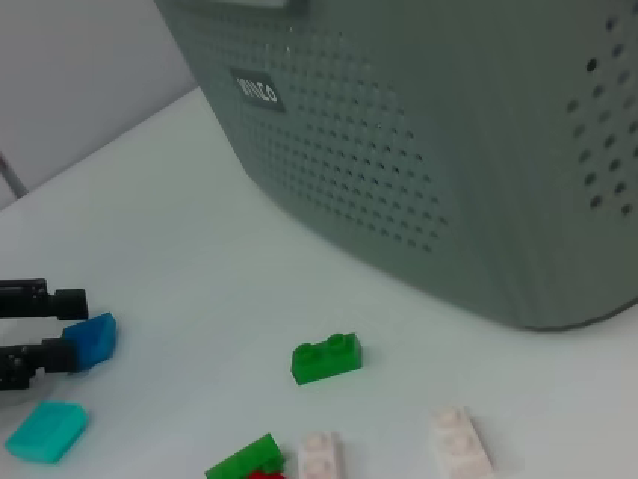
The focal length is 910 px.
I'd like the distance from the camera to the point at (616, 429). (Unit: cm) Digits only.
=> 33.1
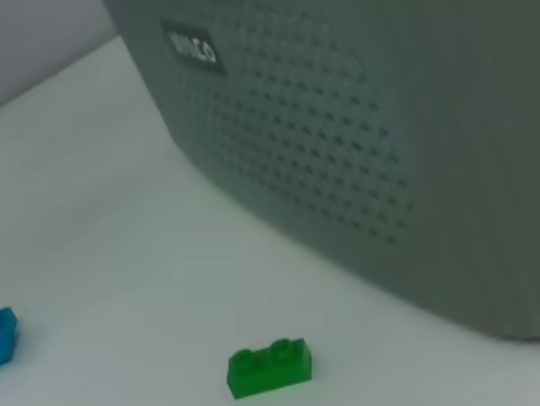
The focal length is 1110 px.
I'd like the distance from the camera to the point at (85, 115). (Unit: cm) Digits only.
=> 75.9
